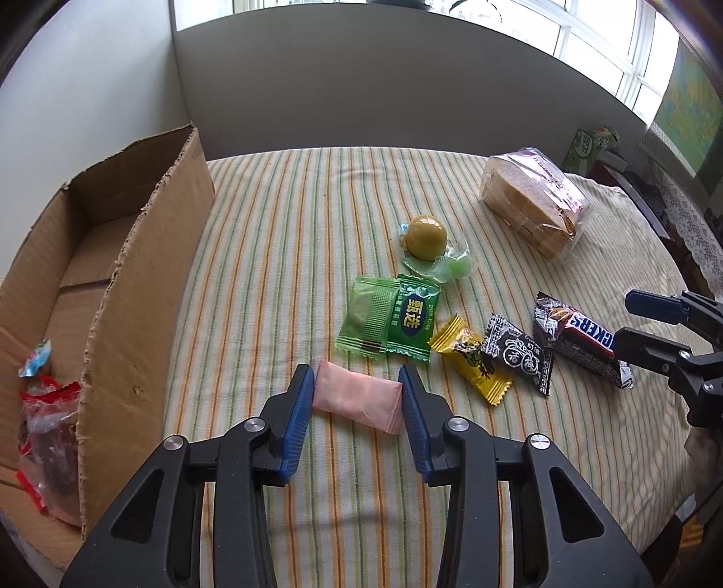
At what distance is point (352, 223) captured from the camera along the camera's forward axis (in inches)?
7.06

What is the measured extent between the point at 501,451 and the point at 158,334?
147 millimetres

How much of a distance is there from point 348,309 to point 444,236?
7.3 centimetres

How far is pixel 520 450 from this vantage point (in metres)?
0.067

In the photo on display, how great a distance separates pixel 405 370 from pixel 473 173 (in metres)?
0.211

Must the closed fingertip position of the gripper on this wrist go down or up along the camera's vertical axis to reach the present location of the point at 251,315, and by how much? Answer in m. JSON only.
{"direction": "up", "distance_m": 0.027}

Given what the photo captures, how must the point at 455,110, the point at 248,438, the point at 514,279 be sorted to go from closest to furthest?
the point at 248,438 → the point at 514,279 → the point at 455,110

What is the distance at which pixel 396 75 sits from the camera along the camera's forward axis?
0.470 meters

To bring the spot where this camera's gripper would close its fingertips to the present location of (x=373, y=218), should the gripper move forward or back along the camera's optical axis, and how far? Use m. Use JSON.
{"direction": "forward", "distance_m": 0.053}

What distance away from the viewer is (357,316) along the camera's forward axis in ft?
0.454

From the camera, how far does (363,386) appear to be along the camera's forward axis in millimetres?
114

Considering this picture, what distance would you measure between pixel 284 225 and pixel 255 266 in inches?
1.47

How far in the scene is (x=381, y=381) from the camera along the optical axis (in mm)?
115

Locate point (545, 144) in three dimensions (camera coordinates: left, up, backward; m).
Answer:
(-0.572, 0.476, -0.602)

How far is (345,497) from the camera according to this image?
0.305 ft

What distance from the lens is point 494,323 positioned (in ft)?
0.447

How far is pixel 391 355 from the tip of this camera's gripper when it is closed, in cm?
1.9

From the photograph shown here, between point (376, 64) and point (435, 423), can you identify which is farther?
point (376, 64)

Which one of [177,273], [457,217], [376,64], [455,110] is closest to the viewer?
[177,273]

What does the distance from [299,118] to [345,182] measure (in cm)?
49.3

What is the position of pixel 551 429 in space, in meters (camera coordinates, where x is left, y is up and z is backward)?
(-0.102, -0.068, -0.108)

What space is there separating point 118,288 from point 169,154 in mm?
146

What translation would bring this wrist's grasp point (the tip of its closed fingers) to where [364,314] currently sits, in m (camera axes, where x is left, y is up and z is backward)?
(-0.004, 0.028, -0.008)

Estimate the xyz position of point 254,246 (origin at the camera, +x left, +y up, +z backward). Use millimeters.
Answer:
(64, 34, -164)

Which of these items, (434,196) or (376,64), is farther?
(376,64)

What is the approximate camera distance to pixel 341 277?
0.510 feet

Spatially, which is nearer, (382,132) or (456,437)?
(456,437)
